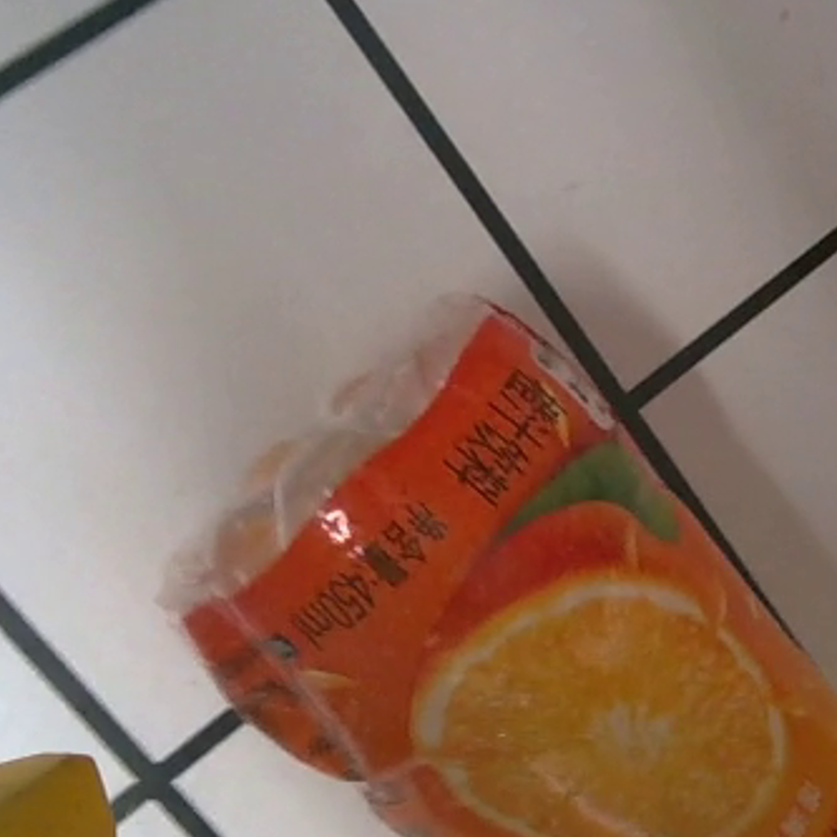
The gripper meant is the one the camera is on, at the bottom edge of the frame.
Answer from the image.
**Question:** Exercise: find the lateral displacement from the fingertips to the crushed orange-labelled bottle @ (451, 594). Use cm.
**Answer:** left: 1.1 centimetres

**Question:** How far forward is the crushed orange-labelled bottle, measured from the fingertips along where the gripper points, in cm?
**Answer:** approx. 2.0 centimetres

